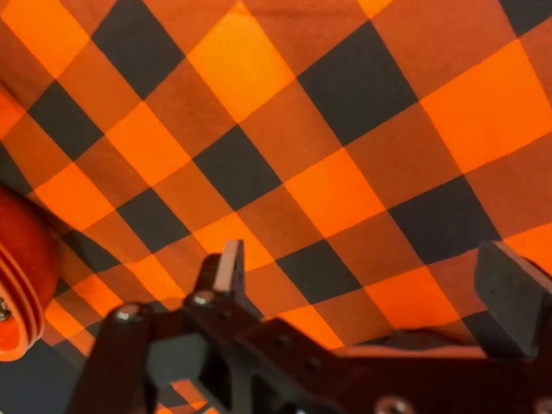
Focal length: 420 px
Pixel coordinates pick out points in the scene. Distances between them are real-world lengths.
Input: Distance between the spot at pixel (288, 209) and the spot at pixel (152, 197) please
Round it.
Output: 9 centimeters
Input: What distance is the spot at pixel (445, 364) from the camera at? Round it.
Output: 9 centimeters
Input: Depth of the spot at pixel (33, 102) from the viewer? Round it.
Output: 26 centimeters
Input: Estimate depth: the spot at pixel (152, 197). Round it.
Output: 27 centimeters
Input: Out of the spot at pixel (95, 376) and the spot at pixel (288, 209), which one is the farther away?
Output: the spot at pixel (288, 209)
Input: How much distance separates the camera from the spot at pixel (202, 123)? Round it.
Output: 22 centimeters
